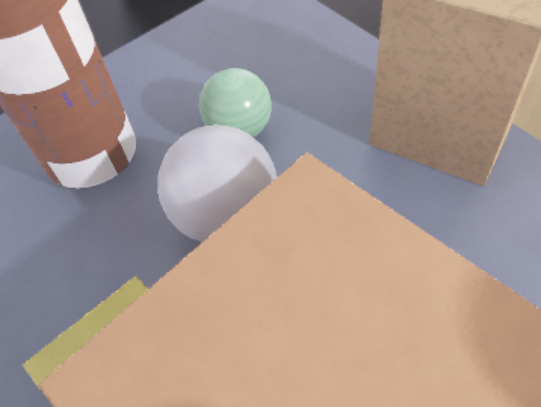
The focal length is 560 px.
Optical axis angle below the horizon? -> ~54°
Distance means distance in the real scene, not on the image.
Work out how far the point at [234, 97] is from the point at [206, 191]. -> ~0.071 metres
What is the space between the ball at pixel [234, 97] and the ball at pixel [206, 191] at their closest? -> ~0.014 metres
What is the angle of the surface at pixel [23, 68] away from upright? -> ~0°
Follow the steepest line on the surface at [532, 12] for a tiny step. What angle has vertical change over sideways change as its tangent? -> ~0°
